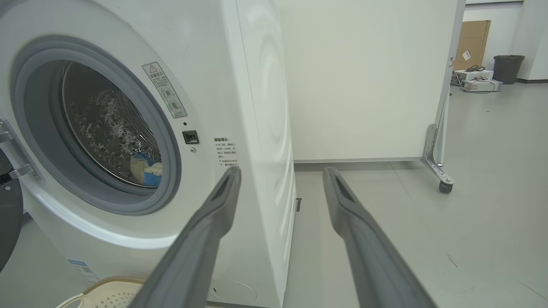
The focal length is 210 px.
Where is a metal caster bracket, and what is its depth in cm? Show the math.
Pixel: (434, 167)
Endpoints: (426, 134), (444, 192)
Span in the image = sqrt((444 - 426)**2 + (192 - 134)**2) = 61 px
Actual span ~ 26.1 cm
Depth = focal length * actual span / span in the image = 210 * 26.1 / 61 = 89.9 cm
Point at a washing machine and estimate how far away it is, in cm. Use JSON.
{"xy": [143, 80], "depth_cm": 28.2}
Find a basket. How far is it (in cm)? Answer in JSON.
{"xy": [111, 293], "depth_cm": 49.4}
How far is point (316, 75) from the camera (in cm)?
85.9
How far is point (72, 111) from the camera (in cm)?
42.5
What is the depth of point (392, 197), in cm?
84.8
